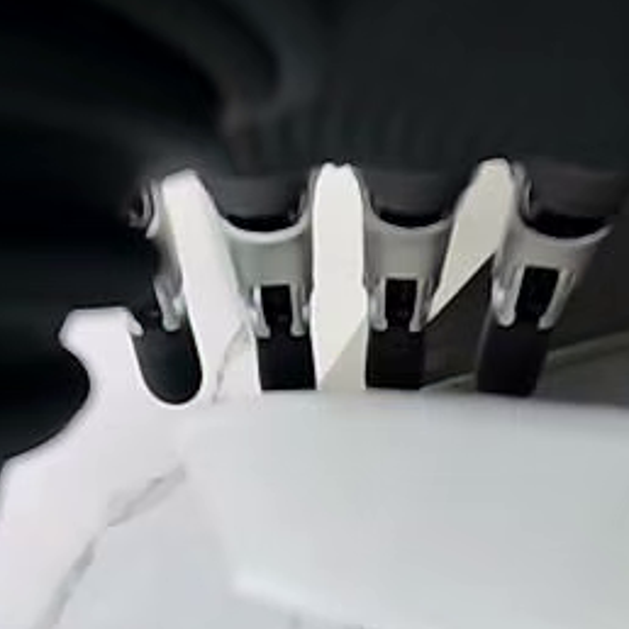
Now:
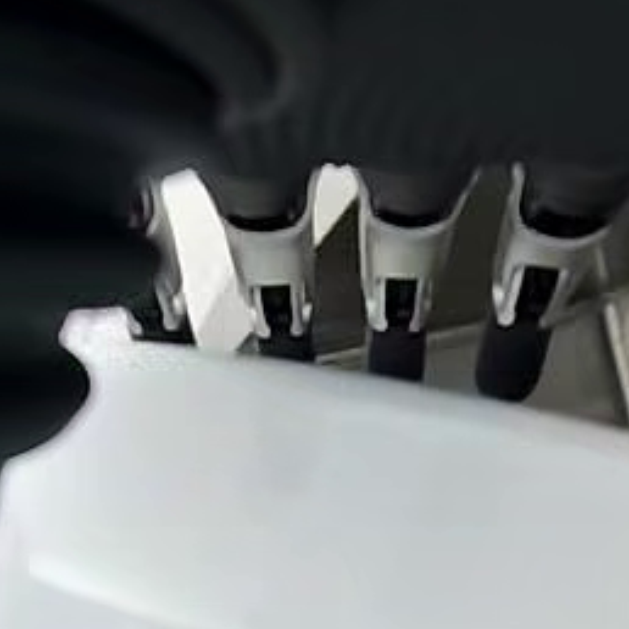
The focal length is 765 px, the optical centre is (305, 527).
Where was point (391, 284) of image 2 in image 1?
on the gripper
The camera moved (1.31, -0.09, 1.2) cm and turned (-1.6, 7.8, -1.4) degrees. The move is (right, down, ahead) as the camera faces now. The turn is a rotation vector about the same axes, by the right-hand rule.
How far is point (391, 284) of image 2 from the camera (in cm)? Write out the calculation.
In image 1: it moves with the camera, so can't triangulate
Estimated depth ≈ 15.9 cm
